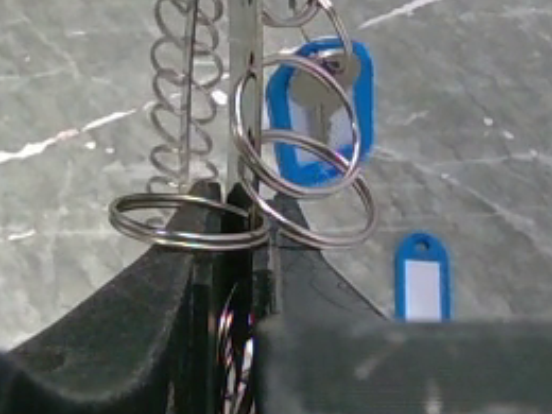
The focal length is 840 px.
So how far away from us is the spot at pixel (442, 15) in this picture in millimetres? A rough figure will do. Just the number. 397
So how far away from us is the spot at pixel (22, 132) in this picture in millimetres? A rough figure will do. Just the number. 361
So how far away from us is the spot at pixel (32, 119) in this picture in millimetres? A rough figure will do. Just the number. 364
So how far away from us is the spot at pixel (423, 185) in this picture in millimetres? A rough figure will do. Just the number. 361
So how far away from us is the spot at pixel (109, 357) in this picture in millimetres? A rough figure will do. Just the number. 76
